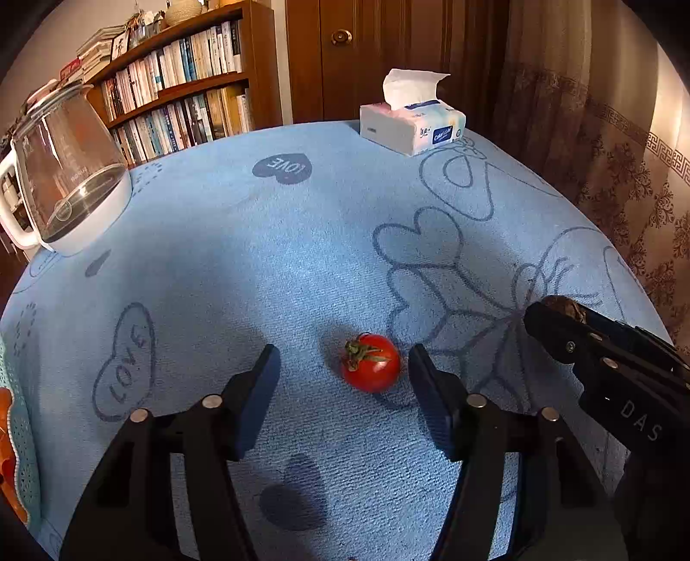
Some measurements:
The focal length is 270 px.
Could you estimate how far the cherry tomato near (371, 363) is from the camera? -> 10.5 centimeters.
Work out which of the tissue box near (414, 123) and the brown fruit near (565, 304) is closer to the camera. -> The brown fruit.
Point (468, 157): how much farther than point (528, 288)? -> 12.8 centimeters.
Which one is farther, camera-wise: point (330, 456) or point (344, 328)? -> Point (344, 328).
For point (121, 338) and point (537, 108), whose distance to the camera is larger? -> Point (537, 108).
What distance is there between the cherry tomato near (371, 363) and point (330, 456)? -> 4.7 centimeters.
